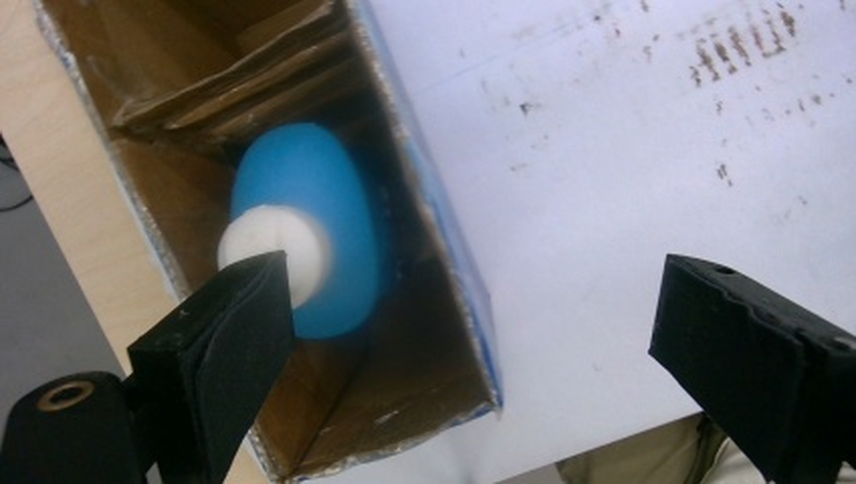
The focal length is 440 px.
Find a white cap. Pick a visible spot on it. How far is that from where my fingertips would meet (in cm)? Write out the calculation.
Where the fingertips would meet: at (465, 271), depth ≈ 11.4 cm
White cap: at (271, 228), depth ≈ 11.8 cm
Forward = object depth - fingertip depth = 11.8 - 11.4 = 0.4 cm
Right of the fingertips ≈ -5.2 cm
Down from the fingertips ≈ -1.1 cm
Straight-line distance = sqrt(forward^2 + right^2 + down^2) = sqrt(0.4^2 + (-5.2)^2 + (-1.1)^2) = 5.3 cm
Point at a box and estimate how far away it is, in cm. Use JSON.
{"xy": [182, 115], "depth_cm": 18.6}
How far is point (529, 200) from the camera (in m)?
0.315
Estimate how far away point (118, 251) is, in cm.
36.2
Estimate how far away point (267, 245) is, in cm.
11.3
